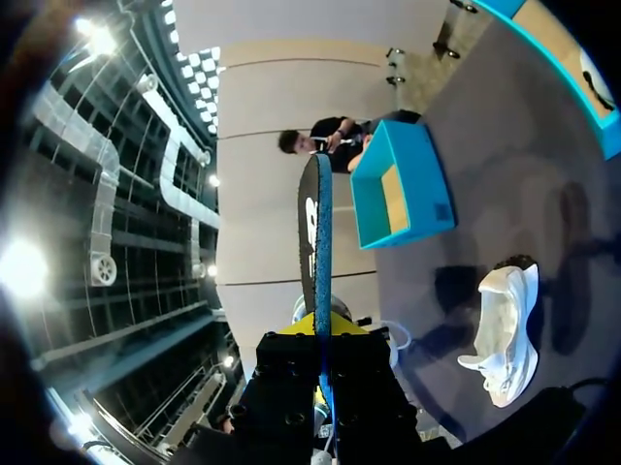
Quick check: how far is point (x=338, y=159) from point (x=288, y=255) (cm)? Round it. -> Estimated: 91 cm.
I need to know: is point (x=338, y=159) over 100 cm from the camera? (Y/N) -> Y
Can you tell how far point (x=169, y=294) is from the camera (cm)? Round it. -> Close to 420 cm.
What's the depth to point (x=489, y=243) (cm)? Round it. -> Estimated at 32 cm.
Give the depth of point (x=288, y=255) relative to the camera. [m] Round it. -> I'd estimate 1.75 m.
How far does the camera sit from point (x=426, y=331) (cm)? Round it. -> It's about 55 cm away.
